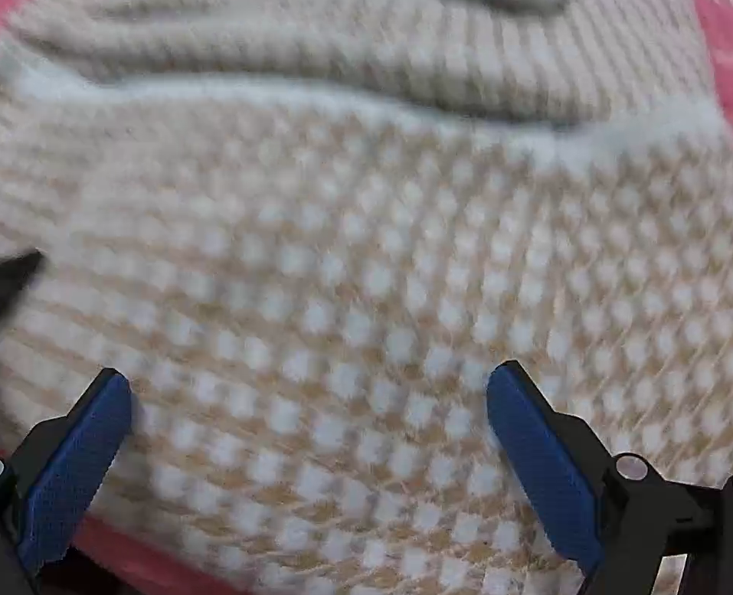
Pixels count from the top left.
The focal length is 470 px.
I'd like the distance from the camera to the spot at pixel (367, 554). [inches] Just the number.
4.2
whether the beige-and-white checked knit garment seen at (387, 237) is farther from the viewer than the spot at pixel (38, 70)
Return a boolean.
False
I want the one farther from the camera, the spot at pixel (518, 161) or the spot at pixel (42, 28).
spot at pixel (42, 28)
